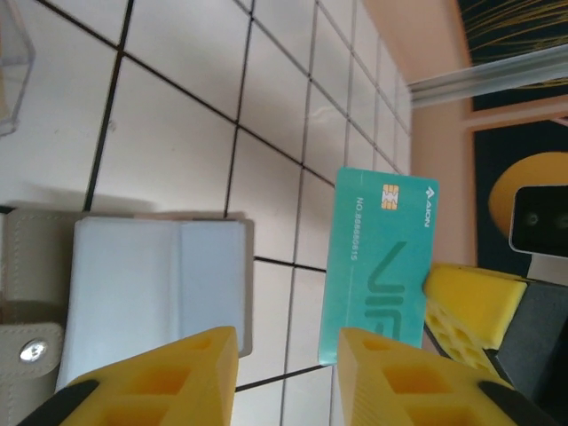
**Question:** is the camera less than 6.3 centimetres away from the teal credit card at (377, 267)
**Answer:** no

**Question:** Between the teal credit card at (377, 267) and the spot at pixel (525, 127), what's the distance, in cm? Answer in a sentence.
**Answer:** My estimate is 67.2 centimetres.

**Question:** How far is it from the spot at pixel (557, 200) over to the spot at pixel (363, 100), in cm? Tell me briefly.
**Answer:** About 34.2 centimetres.

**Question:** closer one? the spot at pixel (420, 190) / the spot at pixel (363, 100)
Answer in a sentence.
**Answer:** The closer one is the spot at pixel (420, 190).

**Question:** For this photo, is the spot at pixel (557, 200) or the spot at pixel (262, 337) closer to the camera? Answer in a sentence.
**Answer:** The spot at pixel (557, 200) is the nearer one.

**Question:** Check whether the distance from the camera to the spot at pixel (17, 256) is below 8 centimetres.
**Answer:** no

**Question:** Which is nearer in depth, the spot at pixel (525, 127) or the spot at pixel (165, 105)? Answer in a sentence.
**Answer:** The nearer one is the spot at pixel (165, 105).

